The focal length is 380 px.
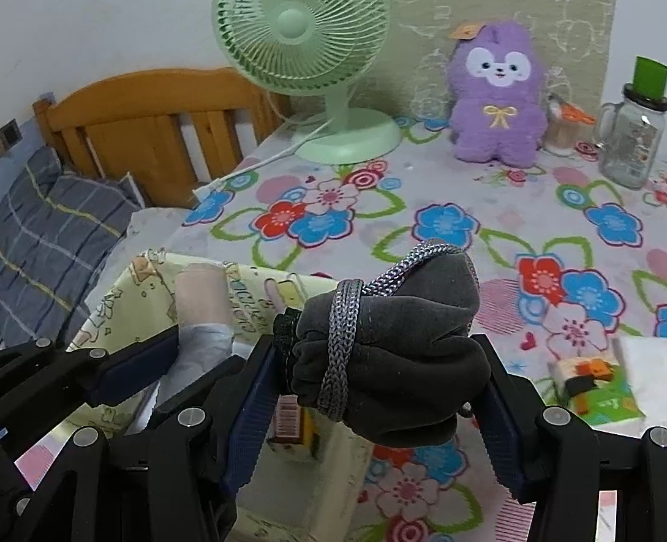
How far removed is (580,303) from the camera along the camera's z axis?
0.296 metres

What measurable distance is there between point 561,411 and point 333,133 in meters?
0.526

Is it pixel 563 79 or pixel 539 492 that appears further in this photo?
pixel 563 79

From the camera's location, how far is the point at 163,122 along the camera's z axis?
0.763 metres

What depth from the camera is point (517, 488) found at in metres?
0.062

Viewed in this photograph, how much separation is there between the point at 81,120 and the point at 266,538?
114.1 centimetres

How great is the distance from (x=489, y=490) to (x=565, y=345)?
0.141 m

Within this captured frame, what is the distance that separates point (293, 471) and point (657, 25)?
73.1cm

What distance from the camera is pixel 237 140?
0.764m

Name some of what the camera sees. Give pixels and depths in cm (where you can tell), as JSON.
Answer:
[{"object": "dark grey drawstring pouch", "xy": [395, 336], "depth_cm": 9.6}, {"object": "grey braided cord", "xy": [343, 336]}, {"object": "tissue pack", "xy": [628, 379], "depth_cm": 21.6}]

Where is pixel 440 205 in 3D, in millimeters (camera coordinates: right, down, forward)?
(124, -76, 422)

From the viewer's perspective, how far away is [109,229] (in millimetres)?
794

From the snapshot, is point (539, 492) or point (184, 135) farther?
point (184, 135)

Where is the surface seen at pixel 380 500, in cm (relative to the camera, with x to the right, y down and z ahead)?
(2.7, 15.2, 21.5)

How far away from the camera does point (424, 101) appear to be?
58.4 centimetres

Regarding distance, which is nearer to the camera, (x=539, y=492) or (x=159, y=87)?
(x=539, y=492)

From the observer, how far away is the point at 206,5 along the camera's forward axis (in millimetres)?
560

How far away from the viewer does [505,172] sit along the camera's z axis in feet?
1.506
